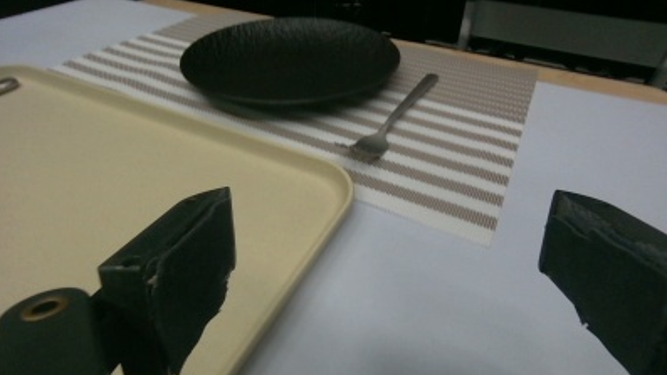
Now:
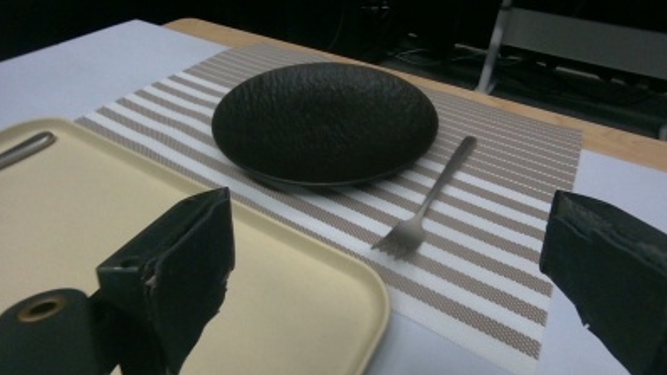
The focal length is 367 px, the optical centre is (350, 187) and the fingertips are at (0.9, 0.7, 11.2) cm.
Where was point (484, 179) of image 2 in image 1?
[445, 104]
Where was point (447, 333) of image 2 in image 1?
[407, 215]
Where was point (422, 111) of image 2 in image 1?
[385, 52]
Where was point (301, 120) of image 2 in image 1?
[268, 62]
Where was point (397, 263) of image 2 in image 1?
[362, 166]
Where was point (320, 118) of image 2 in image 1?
[286, 61]
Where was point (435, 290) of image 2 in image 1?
[398, 184]
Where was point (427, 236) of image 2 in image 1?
[391, 146]
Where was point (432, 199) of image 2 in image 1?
[394, 119]
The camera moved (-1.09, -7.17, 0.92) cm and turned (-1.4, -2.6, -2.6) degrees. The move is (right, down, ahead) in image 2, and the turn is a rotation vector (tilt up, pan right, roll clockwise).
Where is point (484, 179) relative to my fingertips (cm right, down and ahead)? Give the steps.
In image 1: (445, 104)
Lens distortion: small
Corrected for the turn = (445, 104) rotated by (1.4, 2.6, 2.6) degrees = (468, 98)
Shift in y = 98 - 179 = -81 px
Pixels from centre = 98 - 187 = -89 px
Depth = (focal length · move down - pixels from centre · move ahead) / shift = (367 · (-7.17) - (-89) · 0.92) / (-81) = (-2631.39 - (-81.88)) / (-81) = -2549.51 / (-81) = 31.5 cm
Right of the camera = (x - centre x) · depth / focal length = (484 - 350) · 31.5 / 367 = 11.5 cm
Down from the camera = (y - centre y) · depth / focal length = (179 - 187) · 31.5 / 367 = -0.7 cm
Offset = (right, down, depth) - fingertips = (11.5, -0.7, 31.5) - (0.9, 0.7, 11.2) = (10.6, -1.4, 20.3) cm
Between the fingers? no
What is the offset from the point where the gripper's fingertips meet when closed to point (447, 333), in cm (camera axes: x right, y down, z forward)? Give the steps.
In image 1: (407, 215)
Lens distortion: small
Corrected for the turn = (407, 215) rotated by (1.4, 2.6, 2.6) degrees = (423, 209)
Shift in y = 209 - 333 = -124 px
Pixels from centre = 209 - 187 = 22 px
Depth = (focal length · move down - pixels from centre · move ahead) / shift = (367 · (-7.17) - 22 · 0.92) / (-124) = (-2631.39 - 20.24) / (-124) = -2651.63 / (-124) = 21.4 cm
Right of the camera = (x - centre x) · depth / focal length = (447 - 350) · 21.4 / 367 = 5.7 cm
Down from the camera = (y - centre y) · depth / focal length = (333 - 187) · 21.4 / 367 = 8.5 cm
Offset = (right, down, depth) - fingertips = (5.7, 8.5, 21.4) - (0.9, 0.7, 11.2) = (4.8, 7.8, 10.2) cm
Between the fingers? no
